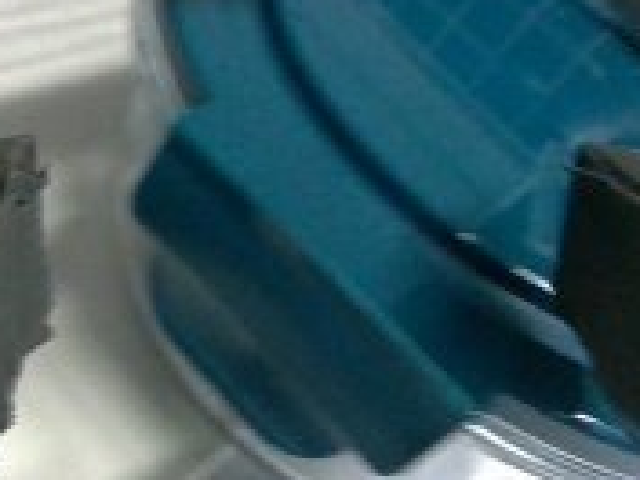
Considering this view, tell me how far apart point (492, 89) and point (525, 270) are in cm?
6.5

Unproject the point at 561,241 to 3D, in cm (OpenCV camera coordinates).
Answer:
(3.1, 0.0, 10.8)

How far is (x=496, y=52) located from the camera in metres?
0.171

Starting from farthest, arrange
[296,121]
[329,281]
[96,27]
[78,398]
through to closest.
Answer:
1. [96,27]
2. [78,398]
3. [296,121]
4. [329,281]

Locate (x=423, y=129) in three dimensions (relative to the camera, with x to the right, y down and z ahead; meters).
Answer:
(0.016, -0.018, 0.129)

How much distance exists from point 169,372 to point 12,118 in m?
0.071

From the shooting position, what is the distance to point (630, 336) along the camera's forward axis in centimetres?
9.2

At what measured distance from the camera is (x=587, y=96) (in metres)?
0.177

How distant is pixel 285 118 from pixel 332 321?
3.2cm

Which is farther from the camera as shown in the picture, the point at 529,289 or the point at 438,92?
the point at 438,92

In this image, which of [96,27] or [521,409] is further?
[96,27]

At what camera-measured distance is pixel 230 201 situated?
0.322ft

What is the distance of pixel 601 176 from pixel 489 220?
20 millimetres

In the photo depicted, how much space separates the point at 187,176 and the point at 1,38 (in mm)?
118

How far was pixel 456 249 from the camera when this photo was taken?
103 millimetres

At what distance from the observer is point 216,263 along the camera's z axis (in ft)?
0.341

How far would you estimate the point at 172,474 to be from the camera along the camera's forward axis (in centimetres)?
14.7

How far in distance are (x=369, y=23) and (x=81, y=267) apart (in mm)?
77

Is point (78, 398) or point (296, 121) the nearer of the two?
point (296, 121)

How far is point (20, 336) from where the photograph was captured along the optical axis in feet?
0.299

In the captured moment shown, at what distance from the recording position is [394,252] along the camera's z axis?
0.097 metres

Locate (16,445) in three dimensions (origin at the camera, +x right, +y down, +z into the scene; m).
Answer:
(-0.052, 0.035, 0.133)

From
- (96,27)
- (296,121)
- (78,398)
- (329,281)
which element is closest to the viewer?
(329,281)
